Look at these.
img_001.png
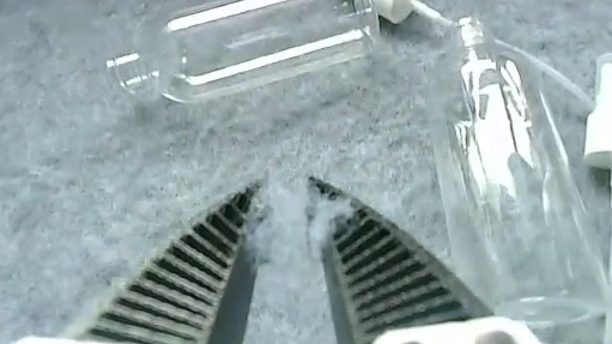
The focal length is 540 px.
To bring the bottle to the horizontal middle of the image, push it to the left.
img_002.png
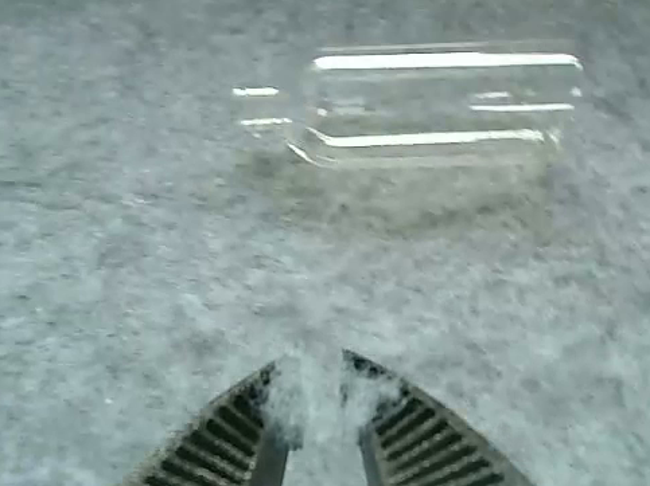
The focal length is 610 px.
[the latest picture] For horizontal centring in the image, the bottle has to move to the left.
